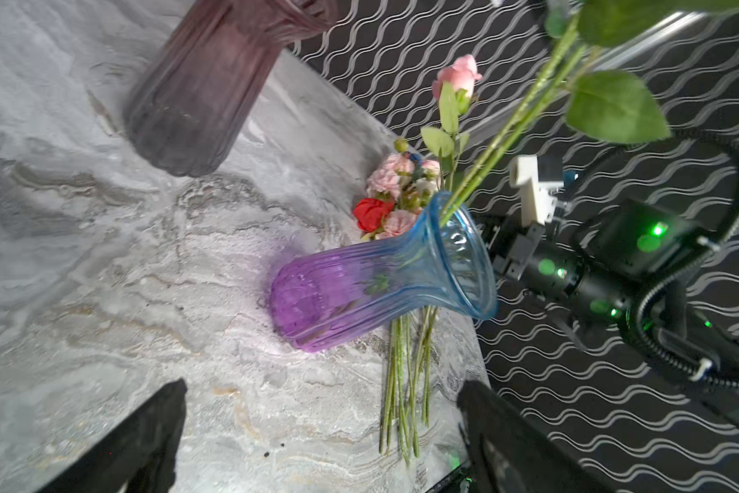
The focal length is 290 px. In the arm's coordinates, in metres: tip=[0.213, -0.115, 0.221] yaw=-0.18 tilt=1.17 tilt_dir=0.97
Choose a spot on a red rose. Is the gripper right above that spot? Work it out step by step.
Red rose: at (371, 209)
Going straight down, the gripper lands at: (142, 409)
Offset right in the image ≈ 0.270 m
Offset up in the image ≈ 0.288 m
Image right, in the arm's axes = (cos(yaw), sin(yaw)) = (cos(-0.18), sin(-0.18)) = (0.984, -0.179)
Image up, in the arm's axes = (-sin(yaw), cos(yaw)) = (0.179, 0.984)
Move = offset right * image right + offset up * image up = 0.270 * (0.984, -0.179) + 0.288 * (0.179, 0.984) = (0.317, 0.235) m
Goal = tip + move = (0.213, -0.115) + (0.317, 0.235) = (0.530, 0.120) m
Distance to move = sqrt(0.317^2 + 0.235^2) = 0.395 m
Lined up (within 0.02 m)? 0.395 >= 0.02, so no
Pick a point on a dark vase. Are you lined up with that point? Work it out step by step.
Dark vase: at (196, 92)
Going straight down, the gripper lands at: (142, 409)
Offset right in the image ≈ -0.048 m, after correcting for the viewing angle (in raw pixels, the point is right of the landing spot)
Offset up in the image ≈ 0.213 m
Image right, in the arm's axes = (cos(yaw), sin(yaw)) = (cos(-0.18), sin(-0.18)) = (0.984, -0.179)
Image up, in the arm's axes = (-sin(yaw), cos(yaw)) = (0.179, 0.984)
Move = offset right * image right + offset up * image up = -0.048 * (0.984, -0.179) + 0.213 * (0.179, 0.984) = (-0.009, 0.218) m
Goal = tip + move = (0.213, -0.115) + (-0.009, 0.218) = (0.204, 0.103) m
Distance to move = sqrt((-0.009)^2 + 0.218^2) = 0.218 m
Lined up (within 0.02 m)? 0.218 >= 0.02, so no
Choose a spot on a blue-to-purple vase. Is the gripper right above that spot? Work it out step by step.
Blue-to-purple vase: at (345, 290)
Going straight down, the gripper lands at: (142, 409)
Offset right in the image ≈ 0.115 m
Offset up in the image ≈ 0.090 m
Image right, in the arm's axes = (cos(yaw), sin(yaw)) = (cos(-0.18), sin(-0.18)) = (0.984, -0.179)
Image up, in the arm's axes = (-sin(yaw), cos(yaw)) = (0.179, 0.984)
Move = offset right * image right + offset up * image up = 0.115 * (0.984, -0.179) + 0.090 * (0.179, 0.984) = (0.129, 0.068) m
Goal = tip + move = (0.213, -0.115) + (0.129, 0.068) = (0.342, -0.047) m
Distance to move = sqrt(0.129^2 + 0.068^2) = 0.146 m
Lined up (within 0.02 m)? 0.146 >= 0.02, so no
